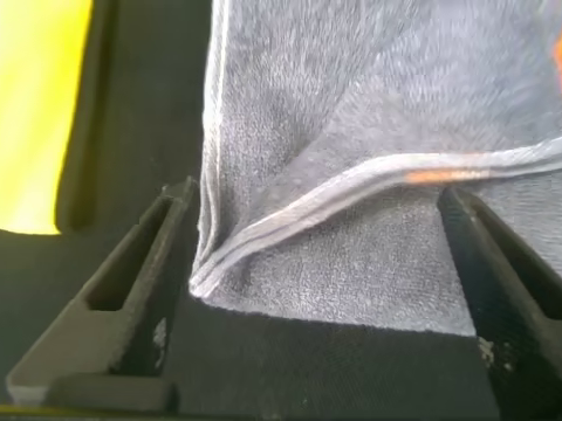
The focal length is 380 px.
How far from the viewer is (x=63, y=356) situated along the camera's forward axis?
0.07 metres

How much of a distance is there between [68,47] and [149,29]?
1.70 inches

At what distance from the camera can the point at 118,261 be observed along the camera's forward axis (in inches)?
3.70

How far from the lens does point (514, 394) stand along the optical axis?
8.2 cm

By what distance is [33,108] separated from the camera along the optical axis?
0.647 ft

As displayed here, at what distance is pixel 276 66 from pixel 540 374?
142mm

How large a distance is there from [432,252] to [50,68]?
21.0 centimetres

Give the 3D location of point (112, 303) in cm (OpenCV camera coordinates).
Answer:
(-3.9, 2.1, 8.7)

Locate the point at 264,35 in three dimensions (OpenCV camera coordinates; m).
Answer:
(-0.007, -0.076, 0.165)

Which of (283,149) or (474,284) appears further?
(283,149)

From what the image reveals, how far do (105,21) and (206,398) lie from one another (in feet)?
0.68

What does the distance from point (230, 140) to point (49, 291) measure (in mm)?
137

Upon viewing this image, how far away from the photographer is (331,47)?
0.17 metres

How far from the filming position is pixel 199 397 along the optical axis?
20.3 centimetres

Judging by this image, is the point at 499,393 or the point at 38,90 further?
the point at 38,90

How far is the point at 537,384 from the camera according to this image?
0.245 ft

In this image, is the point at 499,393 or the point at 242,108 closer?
the point at 499,393

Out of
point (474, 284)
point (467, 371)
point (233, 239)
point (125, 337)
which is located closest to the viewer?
point (125, 337)

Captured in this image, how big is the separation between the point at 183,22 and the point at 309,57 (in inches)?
3.04

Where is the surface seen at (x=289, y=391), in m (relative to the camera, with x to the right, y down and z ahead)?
(0.005, 0.095, 0.198)

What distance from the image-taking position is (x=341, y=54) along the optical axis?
166 mm

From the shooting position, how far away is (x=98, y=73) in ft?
0.66

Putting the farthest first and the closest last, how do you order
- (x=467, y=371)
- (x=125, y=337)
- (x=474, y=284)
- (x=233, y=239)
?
(x=467, y=371) > (x=233, y=239) > (x=474, y=284) > (x=125, y=337)
